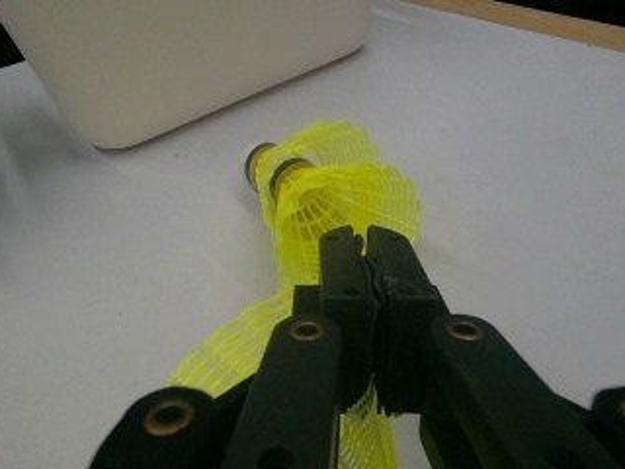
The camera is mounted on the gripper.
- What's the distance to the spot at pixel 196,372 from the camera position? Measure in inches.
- Estimated at 6.7in.
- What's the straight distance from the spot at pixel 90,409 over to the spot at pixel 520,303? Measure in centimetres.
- approx 17.7cm
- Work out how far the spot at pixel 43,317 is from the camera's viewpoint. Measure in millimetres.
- About 199mm from the camera.
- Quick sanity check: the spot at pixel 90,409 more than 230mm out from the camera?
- no
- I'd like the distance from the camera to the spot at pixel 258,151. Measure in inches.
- Maybe 8.8in.
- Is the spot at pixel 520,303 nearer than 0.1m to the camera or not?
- no
